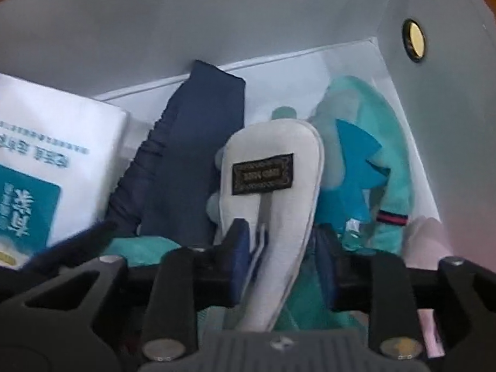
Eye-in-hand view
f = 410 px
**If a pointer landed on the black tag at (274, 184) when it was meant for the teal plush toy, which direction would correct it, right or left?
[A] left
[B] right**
B

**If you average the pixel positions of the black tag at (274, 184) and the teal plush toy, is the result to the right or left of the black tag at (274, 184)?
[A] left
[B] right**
B

